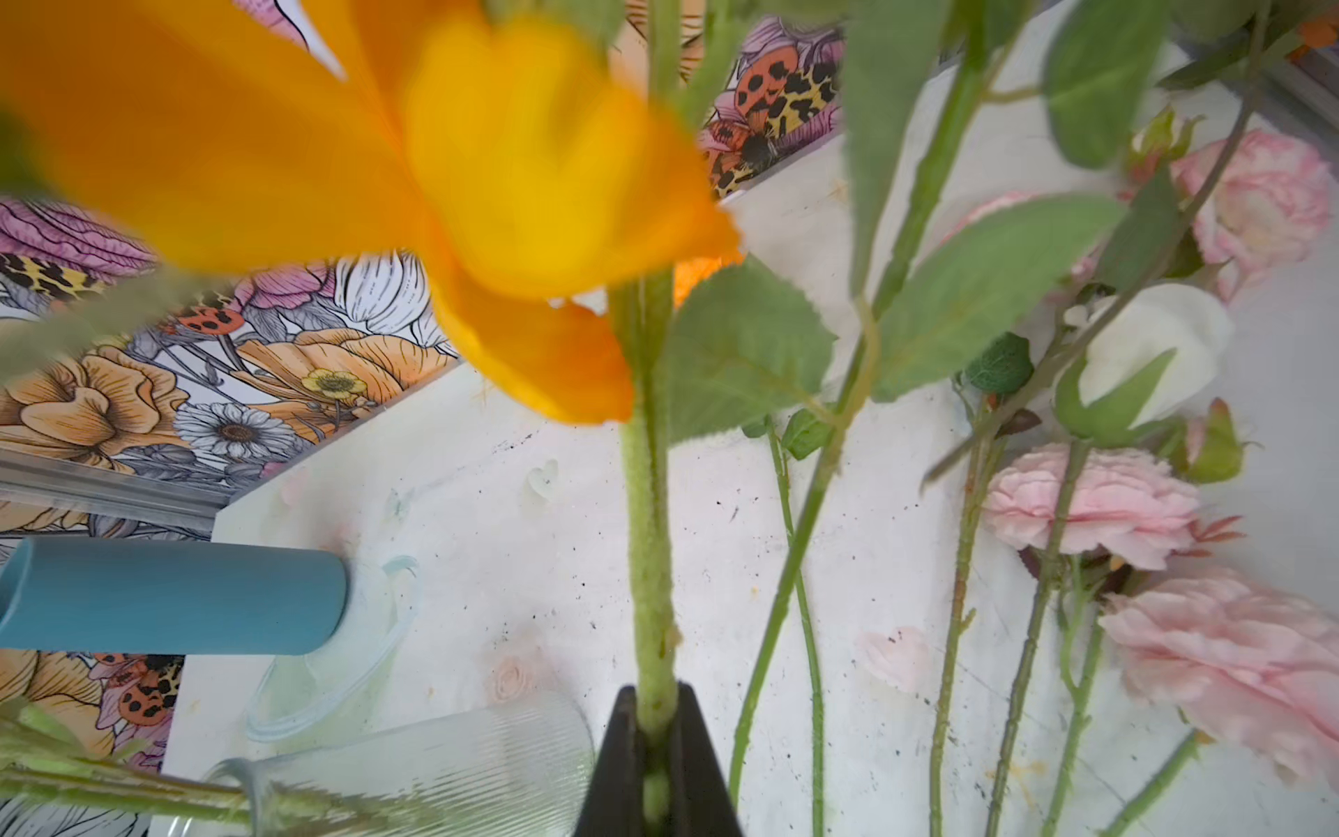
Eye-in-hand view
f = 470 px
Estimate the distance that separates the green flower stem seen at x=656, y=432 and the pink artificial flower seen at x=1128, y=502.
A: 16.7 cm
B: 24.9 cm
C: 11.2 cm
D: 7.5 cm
B
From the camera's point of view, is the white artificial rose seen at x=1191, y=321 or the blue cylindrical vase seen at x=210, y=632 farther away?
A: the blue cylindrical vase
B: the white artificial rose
A
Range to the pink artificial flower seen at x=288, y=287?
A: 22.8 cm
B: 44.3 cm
B
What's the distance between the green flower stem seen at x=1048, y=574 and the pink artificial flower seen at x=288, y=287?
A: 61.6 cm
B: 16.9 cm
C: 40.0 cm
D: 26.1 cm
A
